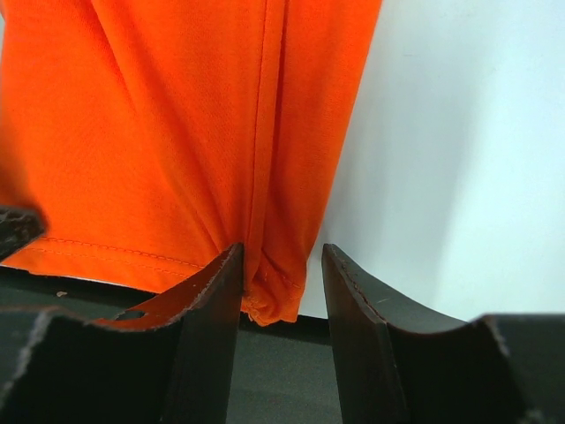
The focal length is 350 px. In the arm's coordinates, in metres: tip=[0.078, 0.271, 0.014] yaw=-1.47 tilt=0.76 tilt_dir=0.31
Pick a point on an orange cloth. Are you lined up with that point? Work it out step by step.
Orange cloth: pixel (173, 128)
Where the gripper would land, going straight down: (283, 253)
Gap right in the image ≈ -0.044 m
Gap up in the image ≈ 0.054 m
Image right, in the arm's axes = (cos(yaw), sin(yaw)) = (cos(-1.47), sin(-1.47)) = (0.101, -0.995)
Image up, in the arm's axes = (-sin(yaw), cos(yaw)) = (0.995, 0.101)
Move = gap right × image right + gap up × image up = -0.044 × (0.101, -0.995) + 0.054 × (0.995, 0.101) = (0.049, 0.049) m
Target = tip + move = (0.078, 0.271) + (0.049, 0.049) = (0.127, 0.320) m
Length of the move = √(0.049² + 0.049²) = 0.069 m
Lined up (within 0.02 m)? 0.069 ≥ 0.02, so no
